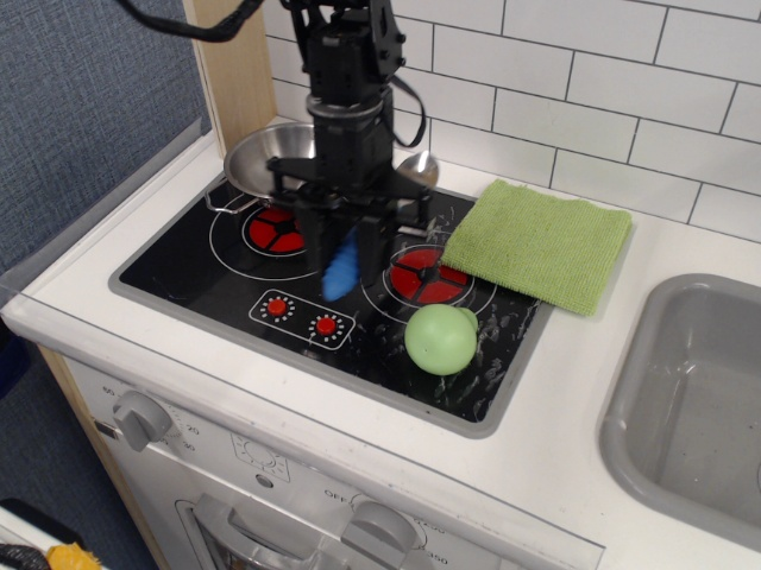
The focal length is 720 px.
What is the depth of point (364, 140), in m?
0.380
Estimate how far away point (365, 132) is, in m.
0.379
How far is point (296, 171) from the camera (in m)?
0.410
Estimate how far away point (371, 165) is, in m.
0.397
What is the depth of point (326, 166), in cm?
39.3
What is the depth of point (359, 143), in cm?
37.7
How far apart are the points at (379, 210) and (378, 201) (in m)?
0.006
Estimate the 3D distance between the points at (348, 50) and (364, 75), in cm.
1.6
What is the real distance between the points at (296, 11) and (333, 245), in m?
0.144
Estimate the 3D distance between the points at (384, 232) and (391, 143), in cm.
5.4
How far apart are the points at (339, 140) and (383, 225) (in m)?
0.052
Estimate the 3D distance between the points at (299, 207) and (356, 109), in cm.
7.3
